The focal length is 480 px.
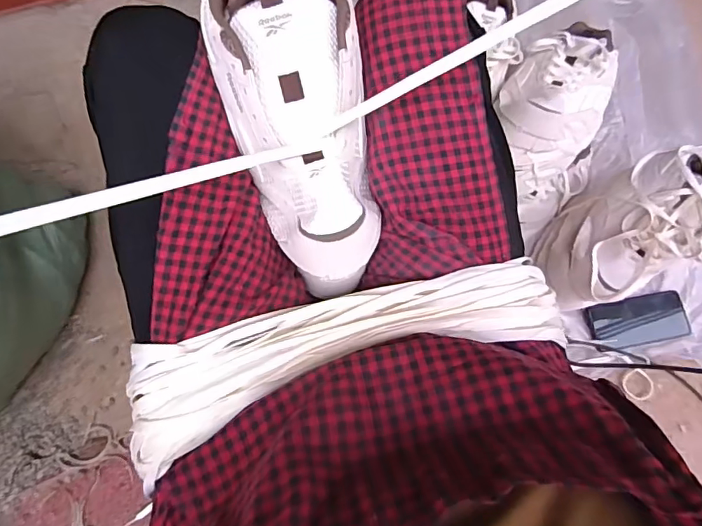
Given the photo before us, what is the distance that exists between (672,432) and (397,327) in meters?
0.62

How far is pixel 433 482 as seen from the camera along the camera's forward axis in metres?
0.23

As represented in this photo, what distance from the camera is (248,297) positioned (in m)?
0.37

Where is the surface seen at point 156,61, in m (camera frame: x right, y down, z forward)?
(-0.144, -0.149, 0.356)

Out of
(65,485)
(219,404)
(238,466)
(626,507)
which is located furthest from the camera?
(65,485)

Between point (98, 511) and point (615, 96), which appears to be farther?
point (615, 96)

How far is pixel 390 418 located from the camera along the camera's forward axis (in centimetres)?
27.6

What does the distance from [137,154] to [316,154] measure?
0.13m

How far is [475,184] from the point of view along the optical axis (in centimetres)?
36.6

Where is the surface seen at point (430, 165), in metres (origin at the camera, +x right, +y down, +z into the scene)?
(0.060, -0.073, 0.361)

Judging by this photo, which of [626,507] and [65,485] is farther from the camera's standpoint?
[65,485]

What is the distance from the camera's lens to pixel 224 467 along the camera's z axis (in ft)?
0.97

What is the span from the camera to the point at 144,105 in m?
0.35

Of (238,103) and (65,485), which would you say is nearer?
(238,103)

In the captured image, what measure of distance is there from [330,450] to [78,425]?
63.8cm

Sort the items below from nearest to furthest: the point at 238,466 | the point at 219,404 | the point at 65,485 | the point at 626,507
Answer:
the point at 626,507
the point at 238,466
the point at 219,404
the point at 65,485

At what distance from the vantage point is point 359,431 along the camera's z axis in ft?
0.88

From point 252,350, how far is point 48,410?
0.57 m

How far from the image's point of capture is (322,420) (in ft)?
0.89

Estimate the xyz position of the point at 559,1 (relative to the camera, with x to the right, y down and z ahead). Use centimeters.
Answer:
(11.2, -14.1, 25.8)

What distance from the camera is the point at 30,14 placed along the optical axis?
2.660ft

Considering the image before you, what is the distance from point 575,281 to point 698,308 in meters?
0.27

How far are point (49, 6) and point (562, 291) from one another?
0.95m
